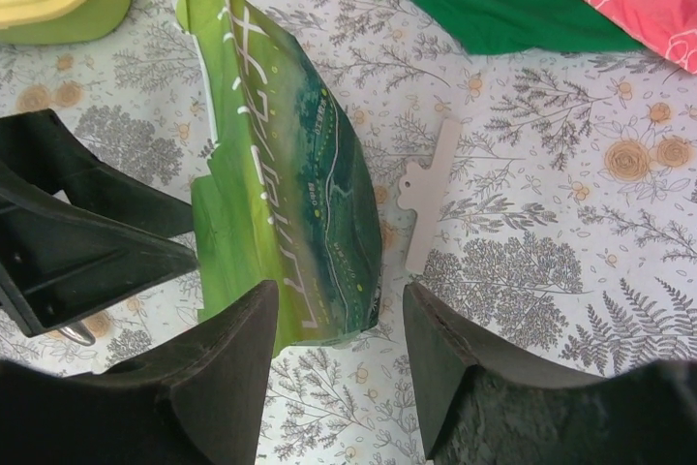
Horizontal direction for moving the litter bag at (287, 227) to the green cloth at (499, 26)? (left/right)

right

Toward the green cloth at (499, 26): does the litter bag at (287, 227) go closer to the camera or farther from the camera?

farther

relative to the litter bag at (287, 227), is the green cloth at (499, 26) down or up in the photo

up

